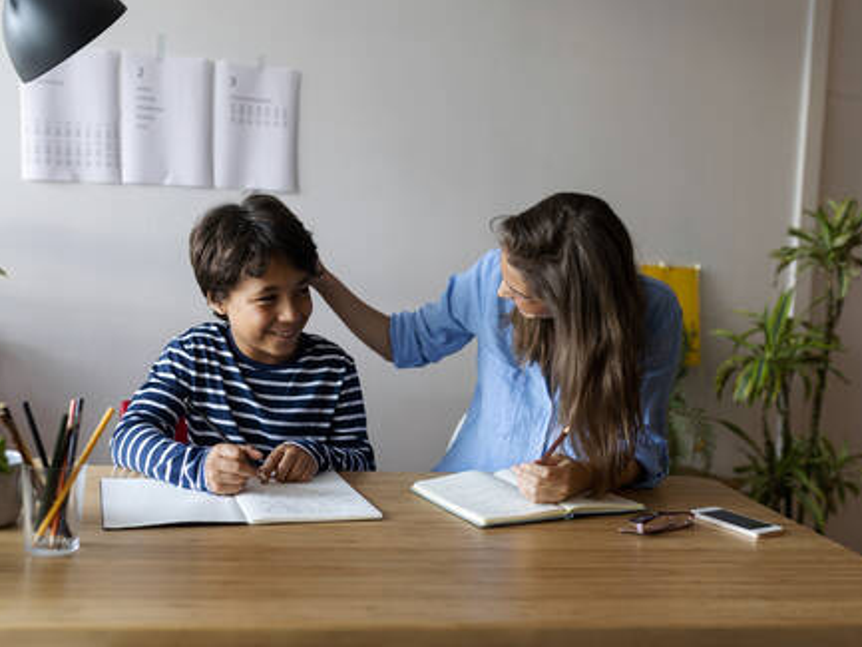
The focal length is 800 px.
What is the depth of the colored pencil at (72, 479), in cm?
95.3
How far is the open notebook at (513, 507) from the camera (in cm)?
125.6
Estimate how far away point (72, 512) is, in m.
0.95
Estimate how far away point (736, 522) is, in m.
1.23
